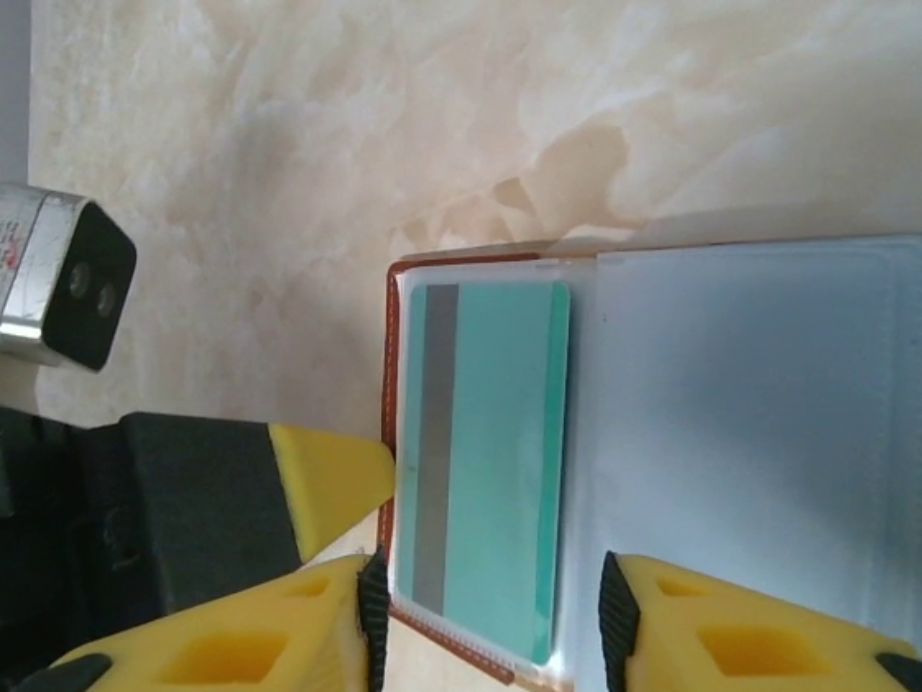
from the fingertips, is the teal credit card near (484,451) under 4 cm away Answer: No.
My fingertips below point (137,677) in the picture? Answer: No.
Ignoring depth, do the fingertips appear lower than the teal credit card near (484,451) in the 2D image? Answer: Yes.
